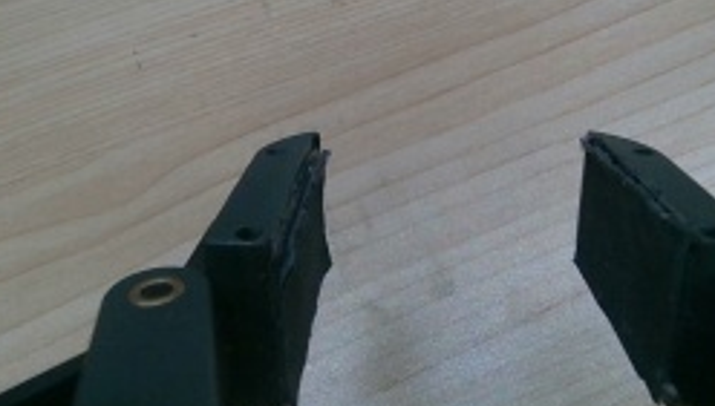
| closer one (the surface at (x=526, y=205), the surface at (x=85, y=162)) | the surface at (x=526, y=205) |
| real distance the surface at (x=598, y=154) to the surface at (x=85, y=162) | 145 millimetres |
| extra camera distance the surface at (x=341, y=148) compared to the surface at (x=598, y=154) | 75 millimetres |
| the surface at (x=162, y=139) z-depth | 180 millimetres |
